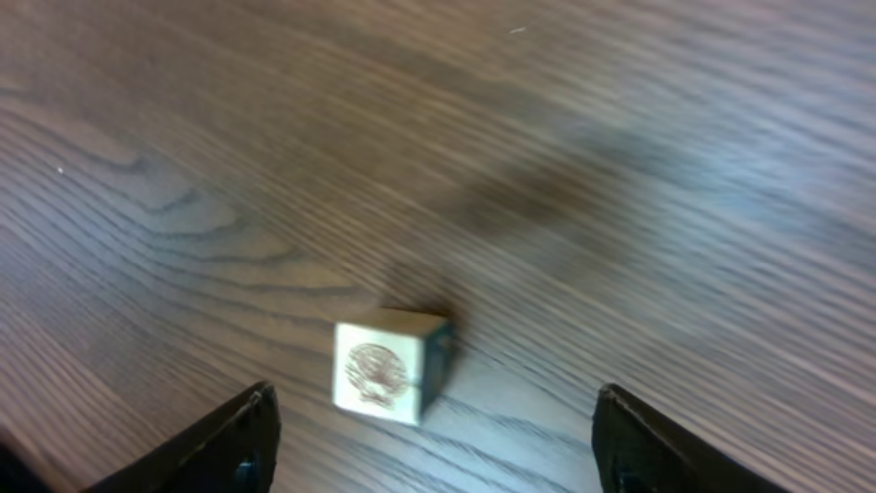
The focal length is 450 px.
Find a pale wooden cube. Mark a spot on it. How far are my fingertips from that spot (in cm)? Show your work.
Where the fingertips would meet: at (432, 407), depth ≈ 9.5 cm
Pale wooden cube: at (390, 341), depth ≈ 14.2 cm
Forward = object depth − fingertip depth = 14.2 − 9.5 = 4.7 cm
Right of the fingertips ≈ -1.4 cm
Down from the fingertips ≈ -0.4 cm
Distance = √(forward² + right² + down²) = √(4.7² + (-1.4)² + (-0.4)²) = 4.9 cm
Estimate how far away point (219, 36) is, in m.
0.196
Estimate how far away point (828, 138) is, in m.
0.124
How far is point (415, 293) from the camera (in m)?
0.170
